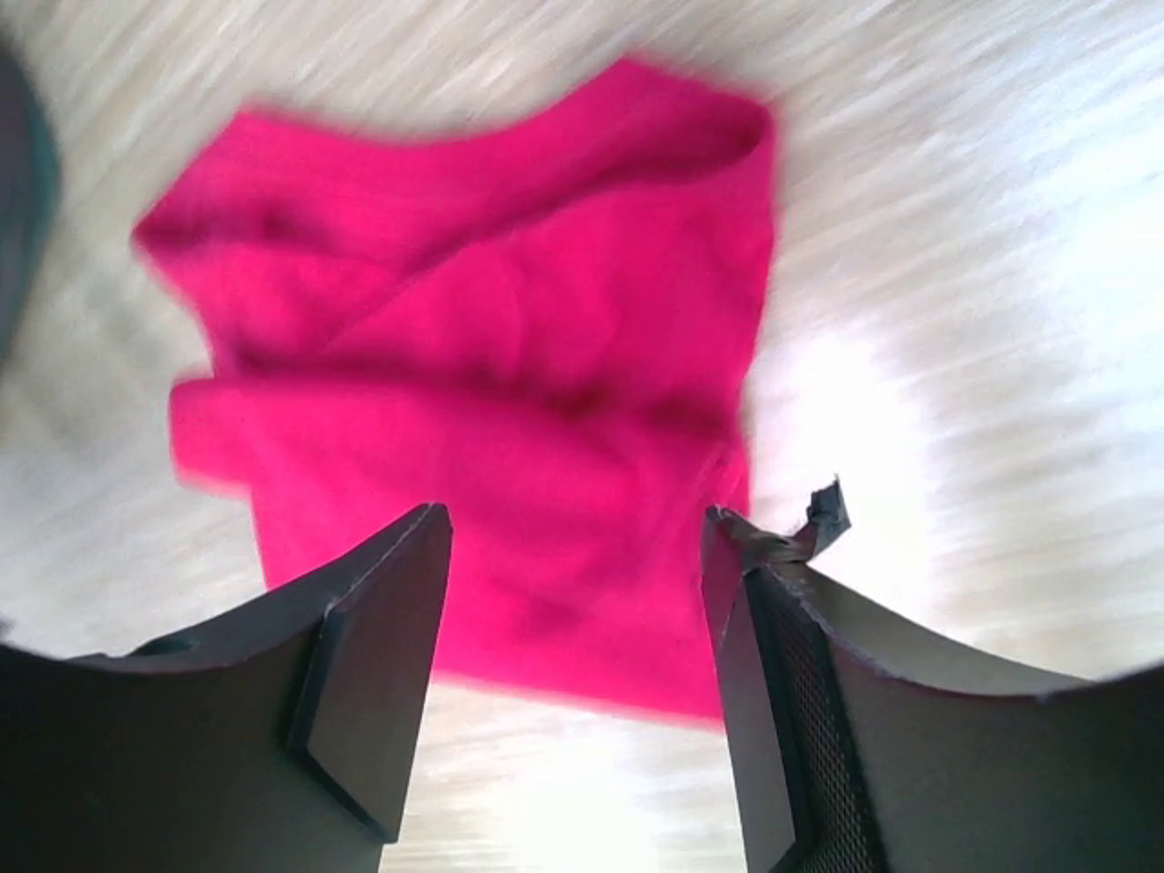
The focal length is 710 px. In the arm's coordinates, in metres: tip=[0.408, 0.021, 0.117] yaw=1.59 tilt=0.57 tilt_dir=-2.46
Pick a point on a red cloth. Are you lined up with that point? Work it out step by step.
Red cloth: pixel (495, 326)
Where the gripper would land: (684, 378)
Error right in the picture ~ -0.066 m
Error up in the picture ~ 0.011 m
Picture right, in the arm's axes = (cos(yaw), sin(yaw)) = (cos(1.59), sin(1.59)) = (-0.019, 1.000)
Picture up, in the arm's axes = (-sin(yaw), cos(yaw)) = (-1.000, -0.019)
Move = error right * picture right + error up * picture up = -0.066 * (-0.019, 1.000) + 0.011 * (-1.000, -0.019) = (-0.010, -0.066) m
Goal = tip + move = (0.408, 0.021) + (-0.010, -0.066) = (0.398, -0.045) m
Length of the move = sqrt((-0.010)**2 + (-0.066)**2) = 0.067 m
Lined up (within 0.02 m)? 0.067 >= 0.02, so no
